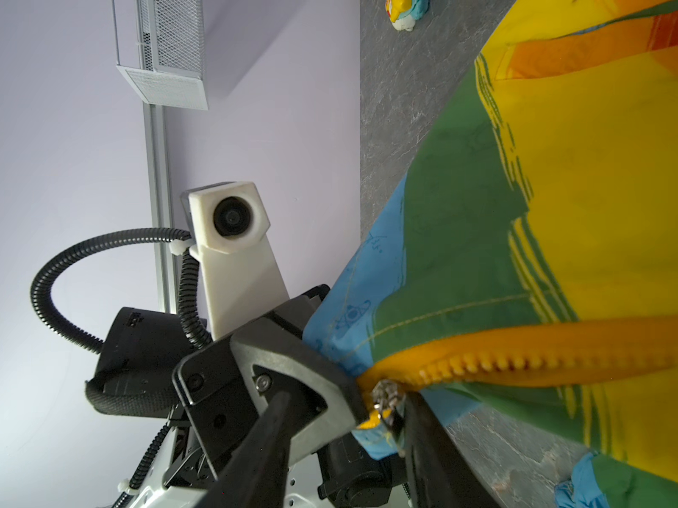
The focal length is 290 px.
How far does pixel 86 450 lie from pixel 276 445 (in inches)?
28.79

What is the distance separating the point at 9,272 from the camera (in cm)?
48.9

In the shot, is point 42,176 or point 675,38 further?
point 42,176

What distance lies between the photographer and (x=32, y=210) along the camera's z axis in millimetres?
486

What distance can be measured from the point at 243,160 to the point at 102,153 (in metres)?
0.23

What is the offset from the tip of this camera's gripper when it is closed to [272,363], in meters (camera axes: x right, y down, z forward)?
(-0.030, -0.004, 0.028)

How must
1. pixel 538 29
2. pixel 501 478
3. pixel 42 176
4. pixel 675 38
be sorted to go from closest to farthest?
pixel 675 38 → pixel 538 29 → pixel 501 478 → pixel 42 176

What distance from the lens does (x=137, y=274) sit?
0.54 metres

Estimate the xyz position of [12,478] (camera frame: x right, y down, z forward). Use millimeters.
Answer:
(-577, 370, 534)

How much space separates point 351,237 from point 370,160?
0.17 meters

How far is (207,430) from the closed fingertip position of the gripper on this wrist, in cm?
8.1

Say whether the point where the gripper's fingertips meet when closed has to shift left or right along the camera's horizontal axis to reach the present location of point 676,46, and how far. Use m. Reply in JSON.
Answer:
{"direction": "right", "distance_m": 0.148}

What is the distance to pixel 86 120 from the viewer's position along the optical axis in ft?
1.60

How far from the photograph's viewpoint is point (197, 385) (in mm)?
138

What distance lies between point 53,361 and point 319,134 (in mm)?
624

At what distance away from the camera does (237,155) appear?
56.4 centimetres

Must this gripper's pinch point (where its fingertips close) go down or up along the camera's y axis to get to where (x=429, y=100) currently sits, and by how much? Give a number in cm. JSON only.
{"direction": "up", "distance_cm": 22.7}

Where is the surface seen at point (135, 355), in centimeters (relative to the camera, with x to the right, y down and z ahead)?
(-12.7, 5.9, 18.3)

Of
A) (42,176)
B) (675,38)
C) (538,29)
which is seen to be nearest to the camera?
(675,38)

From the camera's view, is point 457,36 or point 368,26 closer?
point 457,36

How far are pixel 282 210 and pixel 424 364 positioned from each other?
1.779 feet

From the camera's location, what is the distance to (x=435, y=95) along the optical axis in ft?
1.11

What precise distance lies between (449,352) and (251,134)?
1.900ft

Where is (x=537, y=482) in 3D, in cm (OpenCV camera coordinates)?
(16.9, 18.2, 24.3)

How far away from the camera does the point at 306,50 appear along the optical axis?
0.56 meters

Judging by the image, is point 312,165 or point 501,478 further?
point 312,165

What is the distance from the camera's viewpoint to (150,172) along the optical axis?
0.51m
